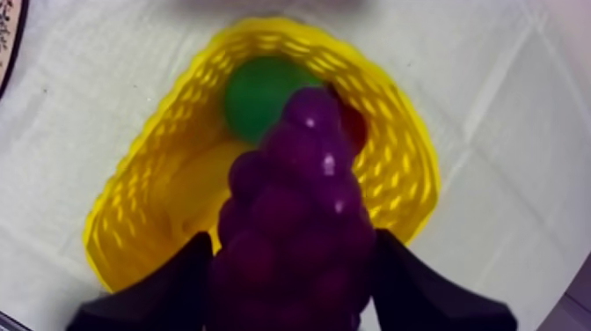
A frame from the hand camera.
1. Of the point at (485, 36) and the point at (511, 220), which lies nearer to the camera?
The point at (485, 36)
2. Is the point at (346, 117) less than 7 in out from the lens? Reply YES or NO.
NO
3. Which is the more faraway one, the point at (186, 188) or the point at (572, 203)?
The point at (572, 203)
